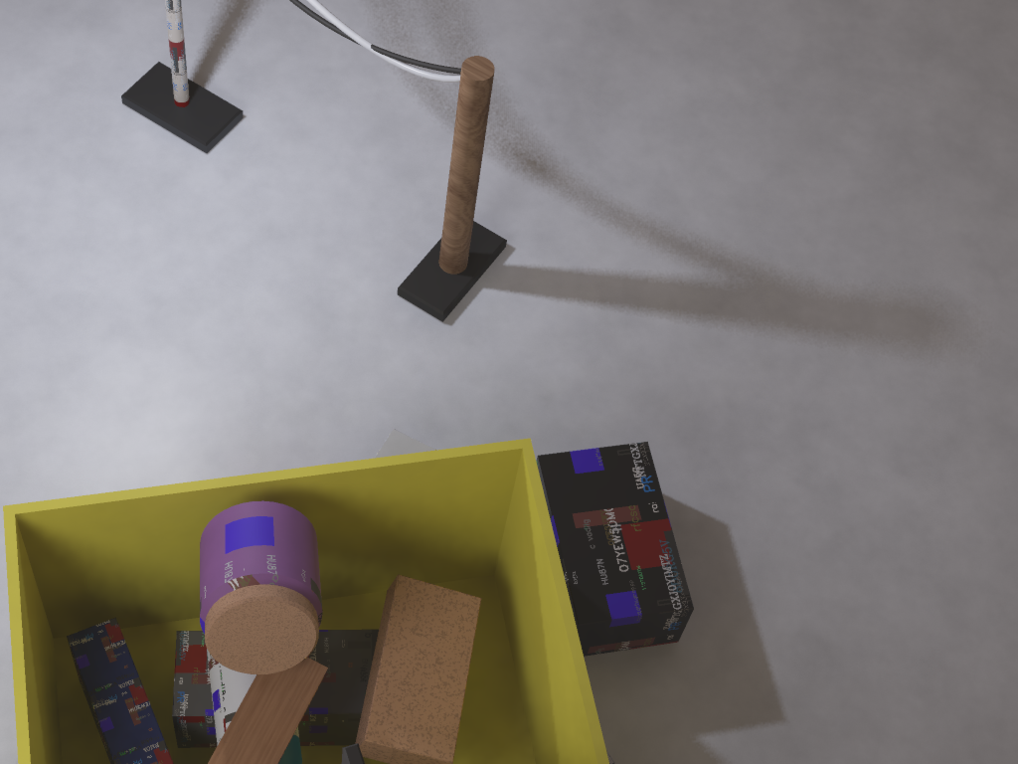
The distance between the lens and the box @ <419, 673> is 1.27 m.
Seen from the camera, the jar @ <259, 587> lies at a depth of 1.13 m.
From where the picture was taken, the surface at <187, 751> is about 1.33 m away.
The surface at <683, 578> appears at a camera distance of 1.38 m.
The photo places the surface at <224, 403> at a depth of 1.50 m.
